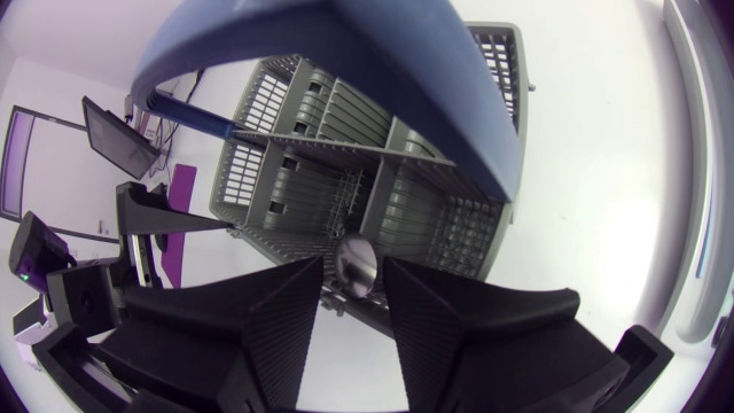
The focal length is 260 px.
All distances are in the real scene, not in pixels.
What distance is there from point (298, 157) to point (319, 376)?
25.0cm

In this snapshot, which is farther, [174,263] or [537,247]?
[174,263]

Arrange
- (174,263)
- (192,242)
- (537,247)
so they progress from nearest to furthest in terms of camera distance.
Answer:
1. (537,247)
2. (192,242)
3. (174,263)

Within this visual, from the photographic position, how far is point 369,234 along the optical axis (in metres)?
0.131

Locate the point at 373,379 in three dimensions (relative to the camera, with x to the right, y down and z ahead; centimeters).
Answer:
(1.7, 18.7, 21.4)

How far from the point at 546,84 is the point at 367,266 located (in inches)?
8.45

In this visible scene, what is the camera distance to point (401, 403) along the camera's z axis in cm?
19.0

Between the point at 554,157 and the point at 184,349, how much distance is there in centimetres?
23.4

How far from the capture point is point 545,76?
17.0 cm

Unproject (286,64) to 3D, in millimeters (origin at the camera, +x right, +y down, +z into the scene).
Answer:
(-62, -113, 204)

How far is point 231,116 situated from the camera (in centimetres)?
49.3

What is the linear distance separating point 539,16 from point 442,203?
23.1 centimetres

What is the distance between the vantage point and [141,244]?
0.140 metres

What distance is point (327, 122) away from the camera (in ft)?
0.520

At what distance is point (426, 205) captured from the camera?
0.511 ft

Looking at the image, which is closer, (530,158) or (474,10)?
(530,158)

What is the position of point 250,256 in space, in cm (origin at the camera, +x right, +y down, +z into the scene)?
(-15.8, 9.4, 35.8)

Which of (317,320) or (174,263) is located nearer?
(317,320)

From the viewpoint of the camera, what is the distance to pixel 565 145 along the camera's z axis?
0.513 feet

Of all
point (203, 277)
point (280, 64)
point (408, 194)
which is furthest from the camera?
point (203, 277)

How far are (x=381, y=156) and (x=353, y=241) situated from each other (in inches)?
1.65

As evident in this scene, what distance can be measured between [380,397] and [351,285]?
193 mm

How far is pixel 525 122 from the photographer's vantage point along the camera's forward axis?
3.27 inches
